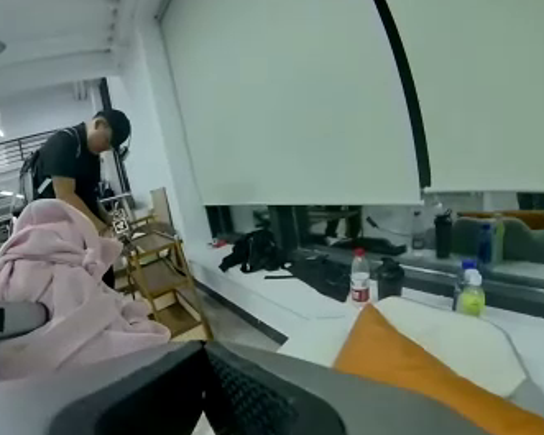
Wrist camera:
Input: So is the cloth located at 58,291 further from the camera than 30cm, would you say?
Output: No
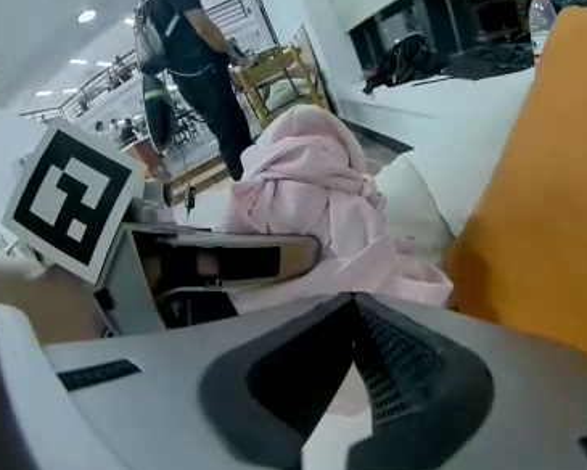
Input: So is the cloth located at 314,177 further from the camera than 9cm, would you say?
Output: Yes
